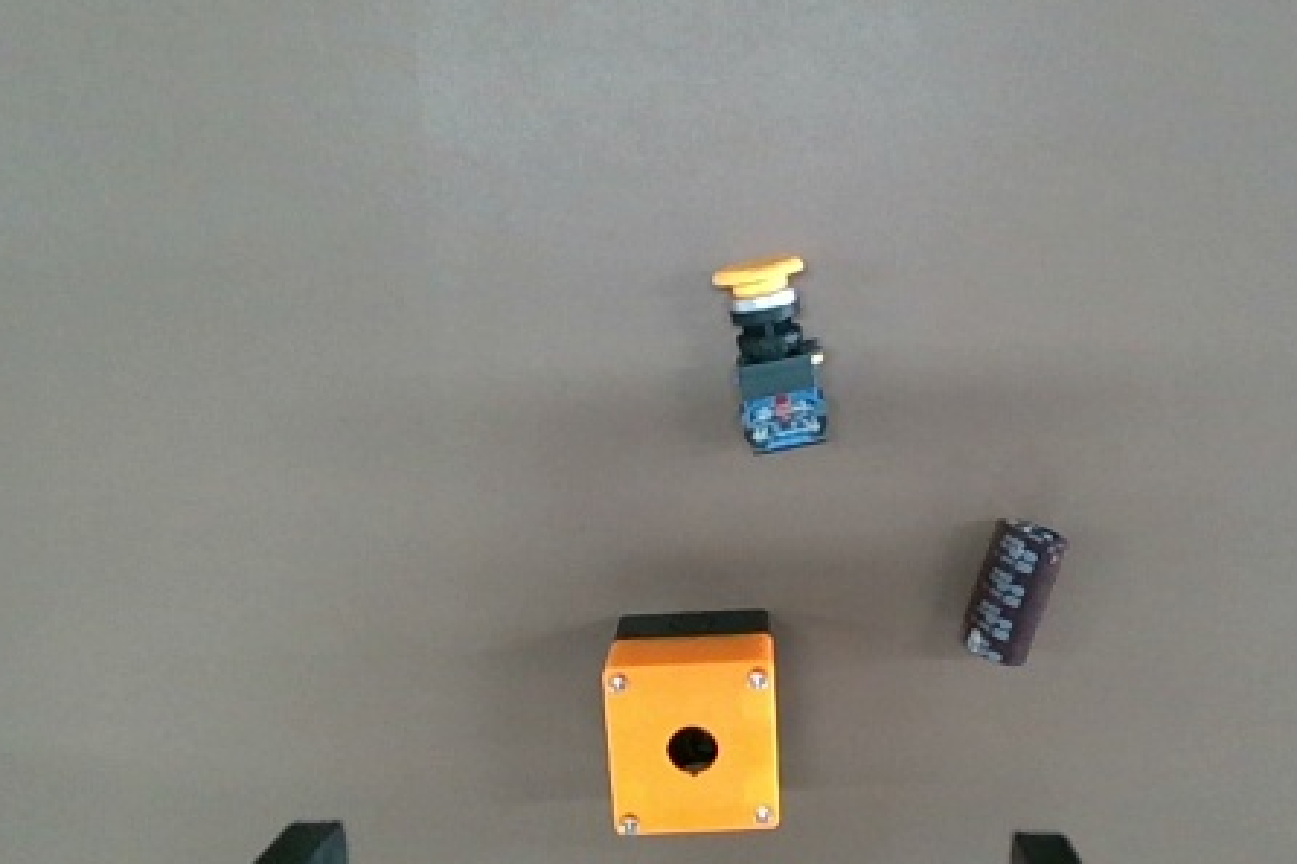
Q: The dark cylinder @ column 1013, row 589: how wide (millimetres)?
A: Roughly 33 mm
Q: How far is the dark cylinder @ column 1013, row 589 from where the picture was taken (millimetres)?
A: Roughly 505 mm
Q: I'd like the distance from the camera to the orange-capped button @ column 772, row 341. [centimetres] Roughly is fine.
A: Roughly 48 cm
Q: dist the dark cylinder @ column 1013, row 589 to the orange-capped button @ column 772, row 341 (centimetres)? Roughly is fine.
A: Roughly 16 cm
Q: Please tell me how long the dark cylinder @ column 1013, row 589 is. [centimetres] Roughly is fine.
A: Roughly 6 cm
